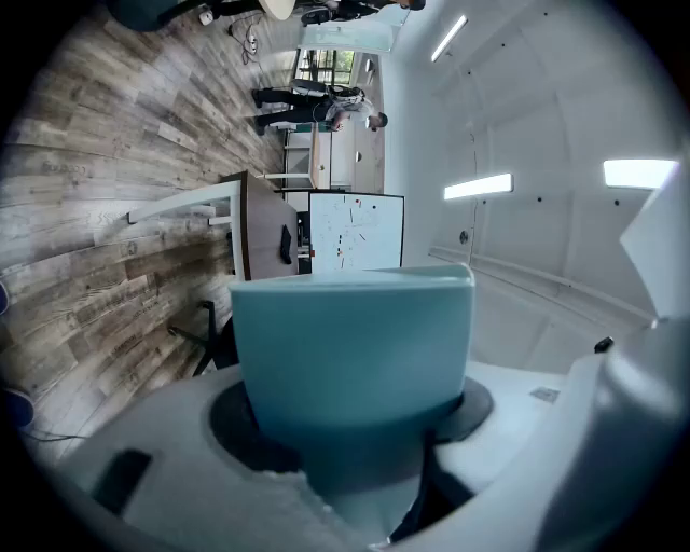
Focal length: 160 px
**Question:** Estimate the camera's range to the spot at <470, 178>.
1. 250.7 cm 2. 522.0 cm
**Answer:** 1.

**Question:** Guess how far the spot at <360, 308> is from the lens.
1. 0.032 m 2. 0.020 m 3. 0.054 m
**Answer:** 3.

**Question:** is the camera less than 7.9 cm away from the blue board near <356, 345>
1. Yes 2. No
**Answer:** 1.

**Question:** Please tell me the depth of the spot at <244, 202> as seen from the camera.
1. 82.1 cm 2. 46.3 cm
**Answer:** 2.

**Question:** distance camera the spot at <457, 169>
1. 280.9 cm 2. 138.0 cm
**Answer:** 1.

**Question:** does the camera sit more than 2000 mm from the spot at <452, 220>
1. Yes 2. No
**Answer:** 1.

